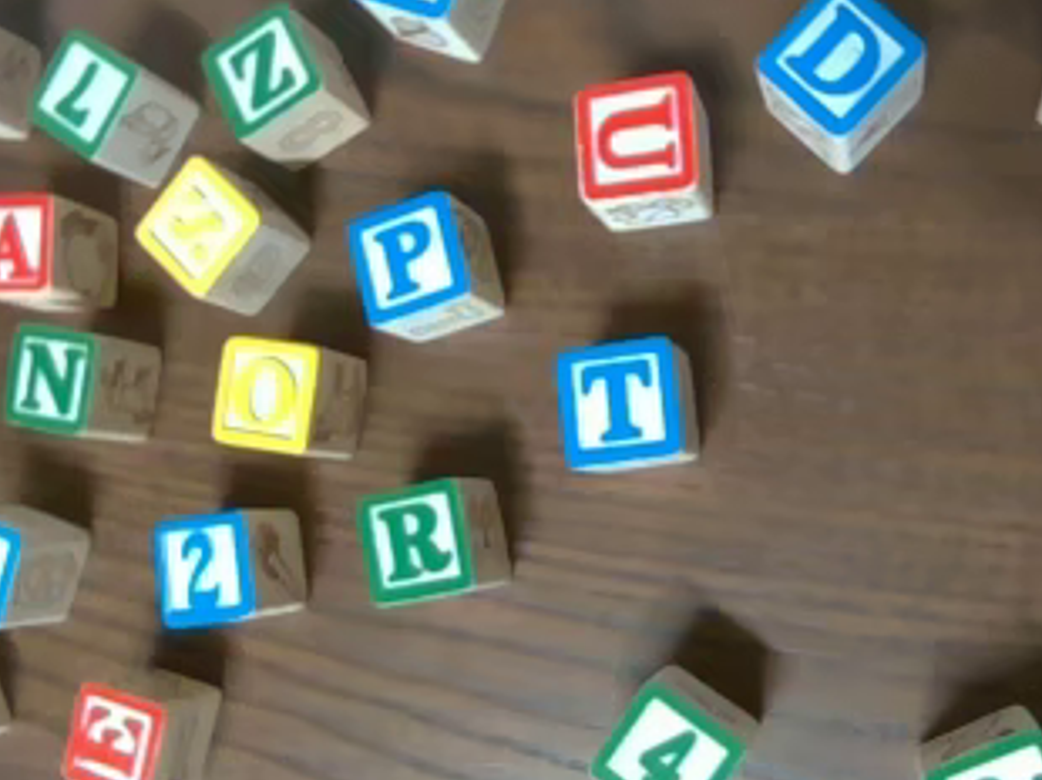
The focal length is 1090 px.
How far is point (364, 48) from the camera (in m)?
0.326
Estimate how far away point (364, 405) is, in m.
0.325
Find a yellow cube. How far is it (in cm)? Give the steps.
Pixel: (220, 237)
Edge pixels: (182, 288), (257, 193)
Size in pixels = sqrt((257 - 182)**2 + (288 - 193)**2) = 121 px
True size ~ 3.4 cm
Distance from the camera = focal length * true size / size in pixels = 1090 * 3.4 / 121 = 30.6 cm
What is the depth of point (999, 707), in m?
0.280
